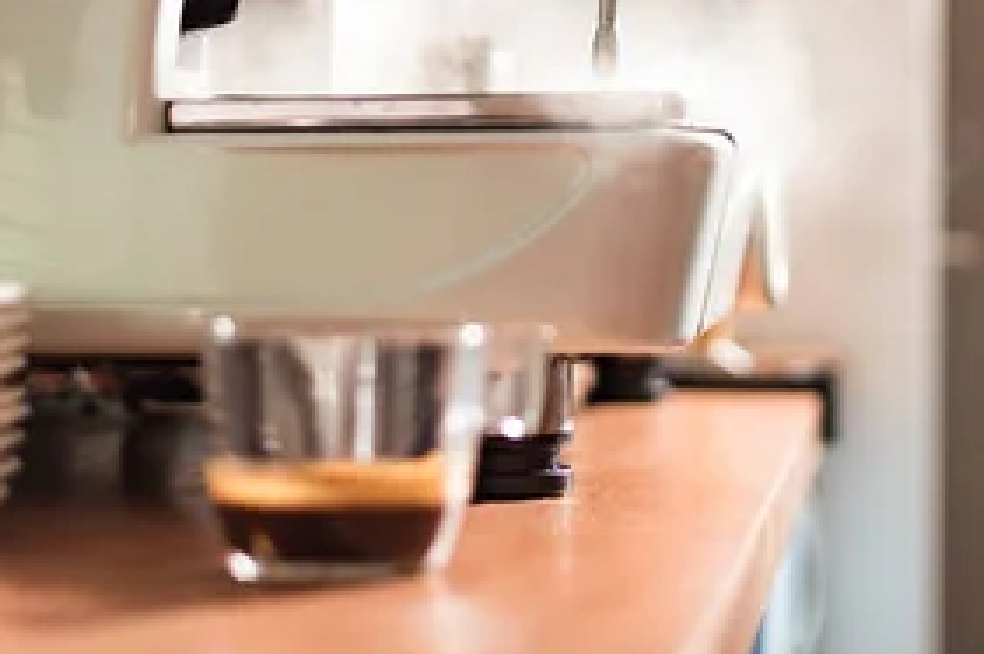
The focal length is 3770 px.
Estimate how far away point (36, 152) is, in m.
1.529
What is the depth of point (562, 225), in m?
1.503
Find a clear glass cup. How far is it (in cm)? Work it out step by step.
Position in the image: (341, 445)
Opposite edges: (215, 505), (484, 375)
Size in the image = sqrt((484 - 215)^2 + (505 - 375)^2) = 299 px
Actual size: about 10.5 cm
Distance = focal length * actual size / size in the image = 3770 * 10.5 / 299 = 132.4 cm
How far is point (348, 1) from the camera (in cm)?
179.9
